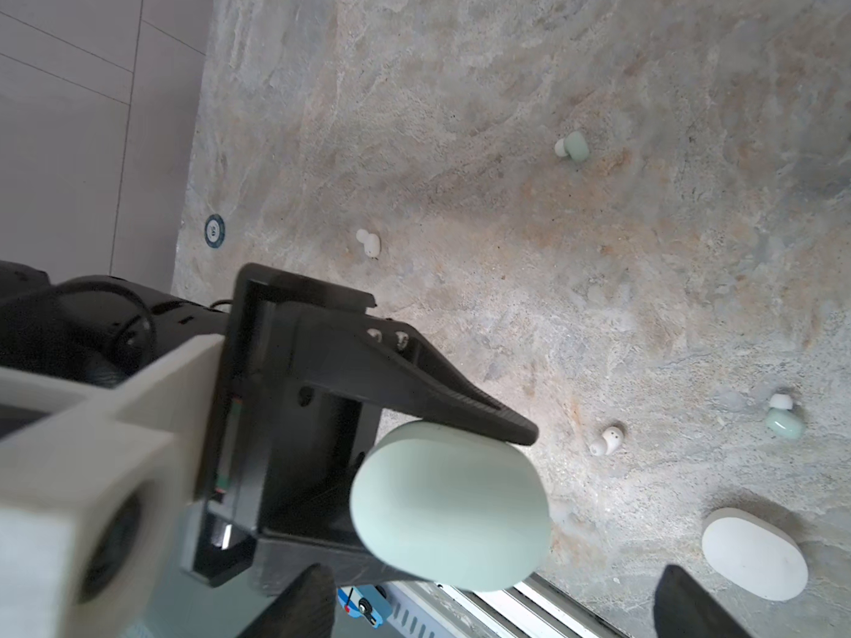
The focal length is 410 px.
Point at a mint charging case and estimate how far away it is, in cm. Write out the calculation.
Location: (450, 505)
Edges: (353, 480), (551, 534)
Size in pixels = sqrt((551 - 353)^2 + (534 - 480)^2) = 205 px
True size ≈ 5.8 cm
Depth = focal length * true size / size in pixels = 410 * 5.8 / 205 = 11.6 cm
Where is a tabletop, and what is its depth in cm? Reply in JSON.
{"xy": [810, 118], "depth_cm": 25.7}
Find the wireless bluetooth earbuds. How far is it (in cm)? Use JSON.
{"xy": [607, 441], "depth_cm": 31.4}
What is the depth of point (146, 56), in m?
0.538
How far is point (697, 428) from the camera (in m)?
0.295
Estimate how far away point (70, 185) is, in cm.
52.3
